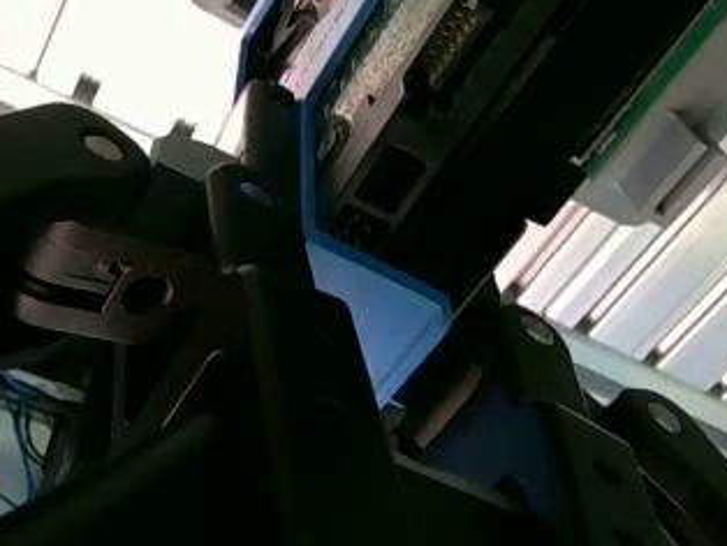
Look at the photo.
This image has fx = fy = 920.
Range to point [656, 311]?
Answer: Maybe 41.6 cm.
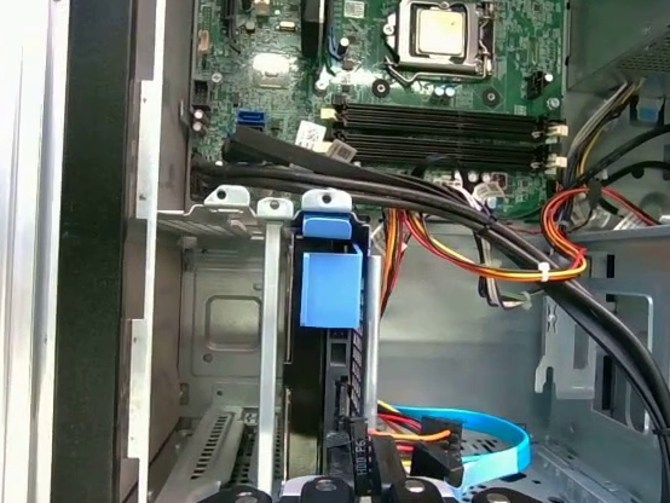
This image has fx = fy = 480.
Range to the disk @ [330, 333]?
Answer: Maybe 17.1 cm.
